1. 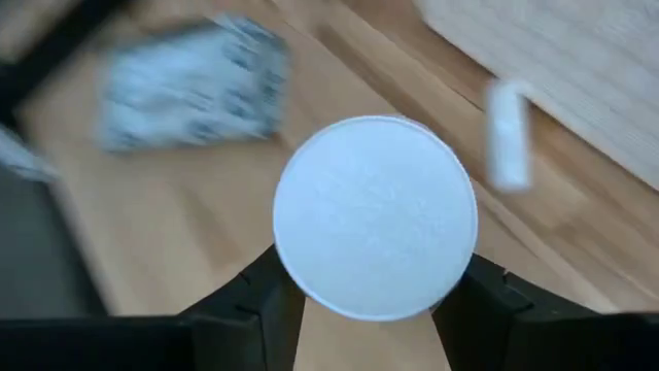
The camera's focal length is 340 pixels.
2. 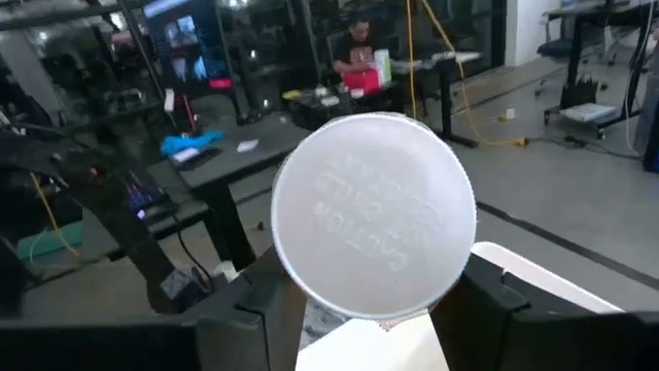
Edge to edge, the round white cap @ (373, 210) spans 1.8 in.
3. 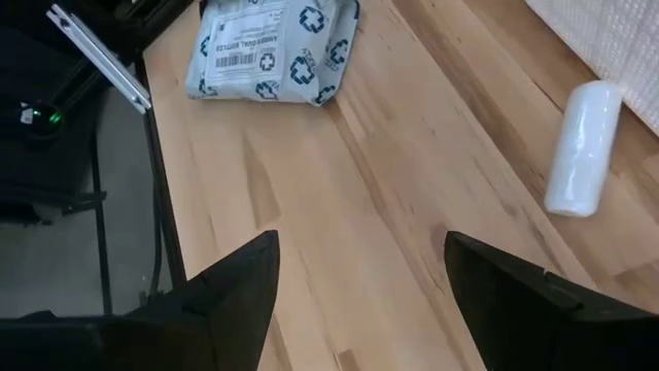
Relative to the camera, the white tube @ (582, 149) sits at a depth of 7.5 in.
